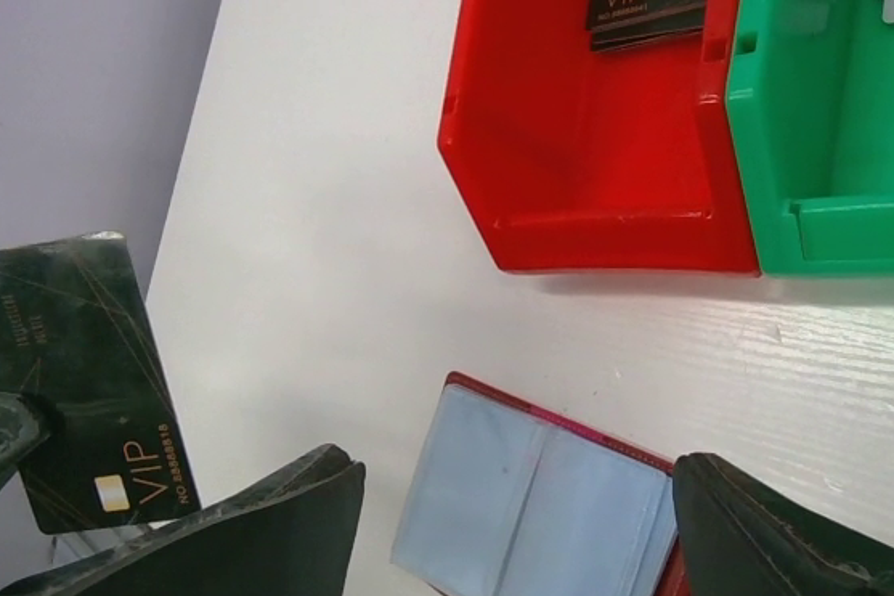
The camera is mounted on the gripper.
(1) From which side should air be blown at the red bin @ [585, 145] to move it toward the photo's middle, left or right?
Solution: Right.
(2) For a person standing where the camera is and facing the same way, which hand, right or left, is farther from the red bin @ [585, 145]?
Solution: Left.
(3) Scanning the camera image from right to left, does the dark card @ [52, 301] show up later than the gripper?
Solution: Yes.
